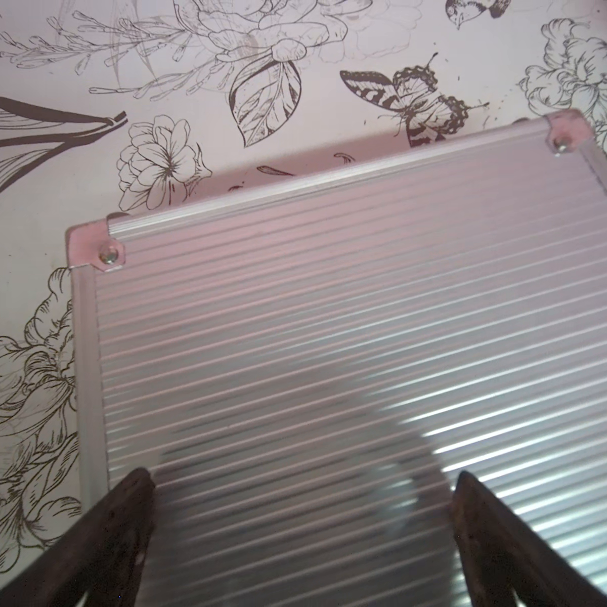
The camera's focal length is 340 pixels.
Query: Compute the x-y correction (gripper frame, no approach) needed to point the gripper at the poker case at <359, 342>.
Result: 0.7 inches right, then 0.9 inches up
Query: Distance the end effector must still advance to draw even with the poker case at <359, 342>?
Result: 1.4 inches
